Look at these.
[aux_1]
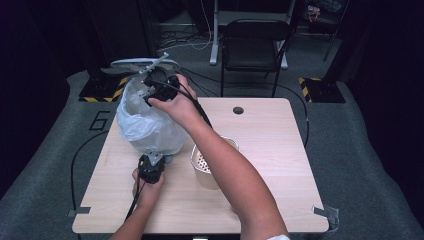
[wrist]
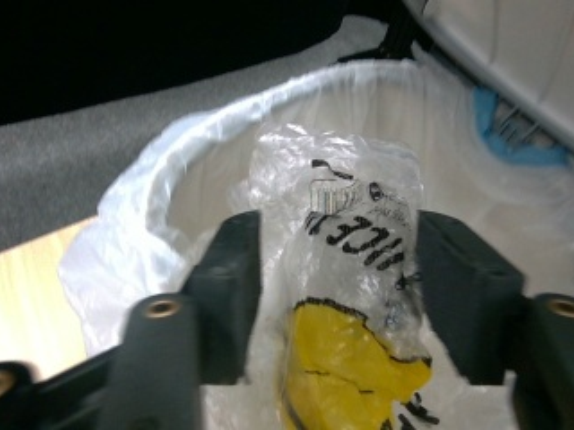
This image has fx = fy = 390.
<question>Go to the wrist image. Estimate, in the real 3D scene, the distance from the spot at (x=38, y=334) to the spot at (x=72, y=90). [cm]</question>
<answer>100.0 centimeters</answer>
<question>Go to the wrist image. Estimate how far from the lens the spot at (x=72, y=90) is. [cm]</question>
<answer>115.3 centimeters</answer>
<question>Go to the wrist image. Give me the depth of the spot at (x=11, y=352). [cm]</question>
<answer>35.3 centimeters</answer>
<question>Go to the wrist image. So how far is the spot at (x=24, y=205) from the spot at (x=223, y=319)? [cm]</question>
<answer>127.1 centimeters</answer>
